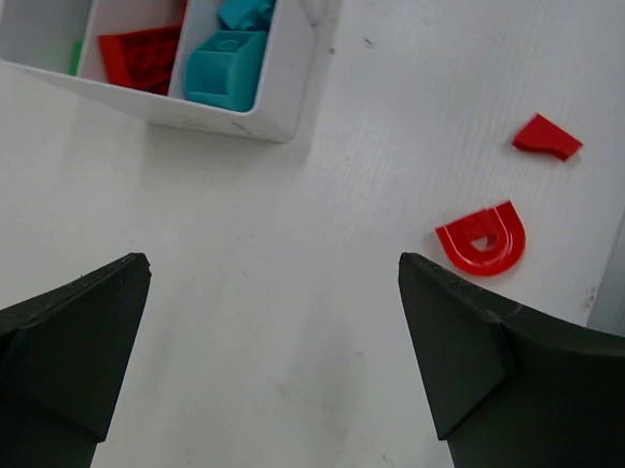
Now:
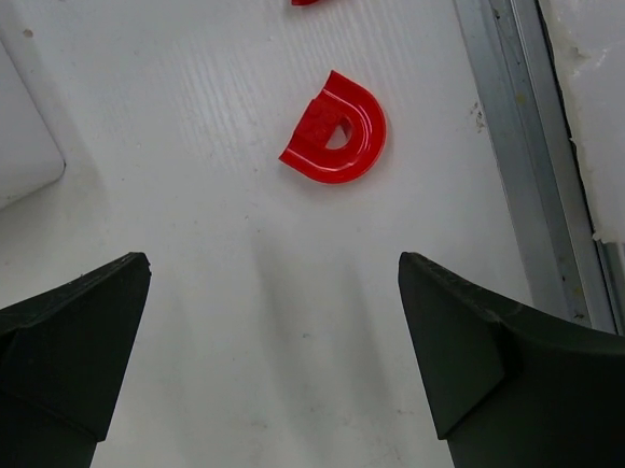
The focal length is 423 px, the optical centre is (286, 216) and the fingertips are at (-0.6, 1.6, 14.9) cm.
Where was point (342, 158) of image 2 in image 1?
[475, 257]
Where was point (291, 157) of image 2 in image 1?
[443, 233]
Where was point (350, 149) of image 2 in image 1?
[486, 256]
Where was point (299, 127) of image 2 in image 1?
[463, 219]
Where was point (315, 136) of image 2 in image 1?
[470, 231]
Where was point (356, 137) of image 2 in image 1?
[495, 251]
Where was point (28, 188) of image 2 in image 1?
[263, 136]
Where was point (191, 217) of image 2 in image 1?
[344, 224]
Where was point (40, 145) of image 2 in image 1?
[290, 117]
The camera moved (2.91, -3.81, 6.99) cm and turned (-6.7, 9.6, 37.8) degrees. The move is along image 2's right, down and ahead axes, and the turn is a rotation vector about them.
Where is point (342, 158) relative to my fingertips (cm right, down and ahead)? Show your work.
In image 1: (475, 257)
Lens distortion: small
Without the rotation = (475, 257) rotated by (6.7, -9.6, -37.8) degrees = (372, 113)
Shift in y = 113 − 158 = -45 px
Pixels from centre = 113 − 216 = -103 px
Depth = (focal length × move down − pixels from centre × move ahead) ÷ shift = (423 × (-3.81) − (-103) × 6.99) ÷ (-45) = (-1611.63 − (-719.97)) ÷ (-45) = -891.66 ÷ (-45) = 19.8 cm
Right of the camera = (x − centre x) × depth ÷ focal length = (342 − 286) × 19.8 ÷ 423 = 2.6 cm
Down from the camera = (y − centre y) × depth ÷ focal length = (158 − 216) × 19.8 ÷ 423 = -2.7 cm
Offset = (right, down, depth) − fingertips = (2.6, -2.7, 19.8) − (-0.6, 1.6, 14.9) = (3.2, -4.3, 4.9) cm
If I closed now, would that point be between the fingertips? no
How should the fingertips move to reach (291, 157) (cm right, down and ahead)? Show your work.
In image 1: (443, 233)
Lens distortion: small
Without the rotation = (443, 233) rotated by (6.7, -9.6, -37.8) degrees = (336, 112)
Shift in x = 336 − 291 = 45 px
Pixels from centre = 336 − 286 = 50 px
Depth = (focal length × move right − pixels from centre × move ahead) ÷ shift = (423 × 2.91 − 50 × 6.99) ÷ 45 = (1230.93 − 349.5) ÷ 45 = 881.43 ÷ 45 = 19.6 cm
Right of the camera = (x − centre x) × depth ÷ focal length = (291 − 286) × 19.6 ÷ 423 = 0.2 cm
Down from the camera = (y − centre y) × depth ÷ focal length = (157 − 216) × 19.6 ÷ 423 = -2.7 cm
Offset = (right, down, depth) − fingertips = (0.2, -2.7, 19.6) − (-0.6, 1.6, 14.9) = (0.8, -4.3, 4.7) cm
If I closed now, would that point be between the fingertips? no
